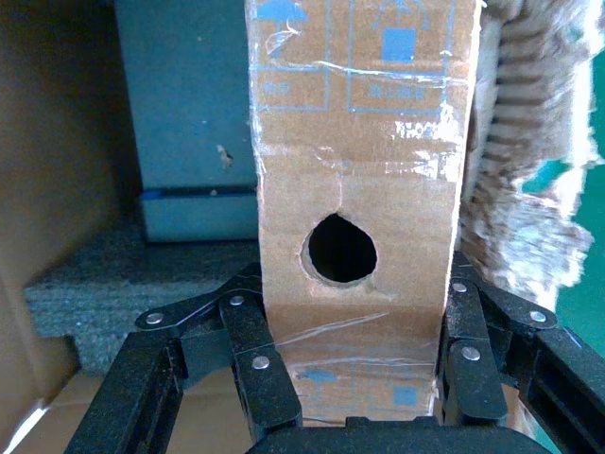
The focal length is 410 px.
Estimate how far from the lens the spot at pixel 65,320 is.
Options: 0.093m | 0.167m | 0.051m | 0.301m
0.301m
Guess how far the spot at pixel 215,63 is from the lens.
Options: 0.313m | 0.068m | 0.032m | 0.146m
0.313m
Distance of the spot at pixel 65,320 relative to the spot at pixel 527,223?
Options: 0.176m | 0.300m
0.300m
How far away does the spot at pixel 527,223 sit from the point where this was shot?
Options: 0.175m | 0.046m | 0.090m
0.175m
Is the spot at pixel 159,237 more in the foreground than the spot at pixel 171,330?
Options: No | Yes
No
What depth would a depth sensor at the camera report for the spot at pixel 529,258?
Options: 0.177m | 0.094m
0.177m
